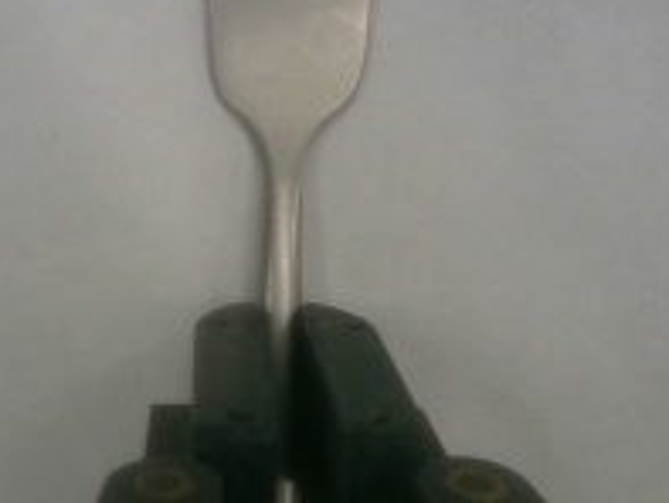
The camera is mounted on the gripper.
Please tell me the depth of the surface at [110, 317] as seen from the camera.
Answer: 10.7 centimeters.
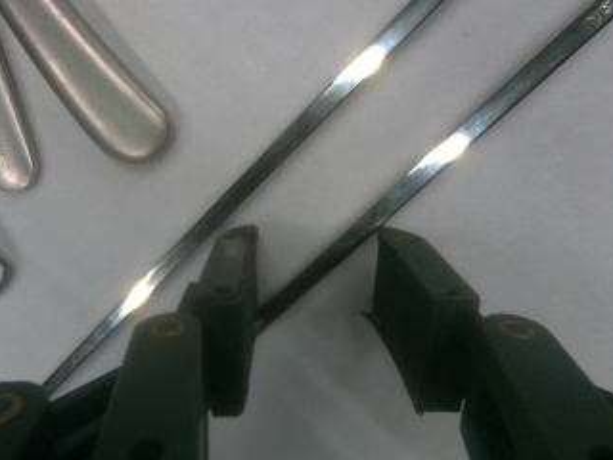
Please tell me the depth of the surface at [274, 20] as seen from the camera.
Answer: 10.0 centimeters.
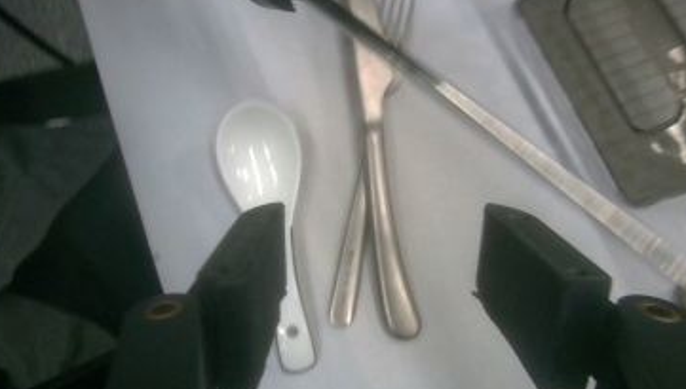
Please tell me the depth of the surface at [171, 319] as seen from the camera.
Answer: 6.5 centimeters.
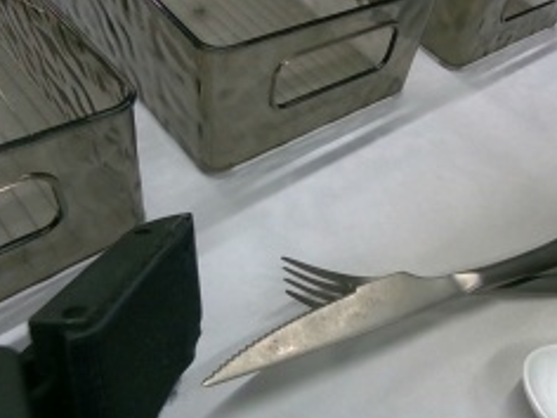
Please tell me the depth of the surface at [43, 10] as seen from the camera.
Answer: 22.1 centimeters.
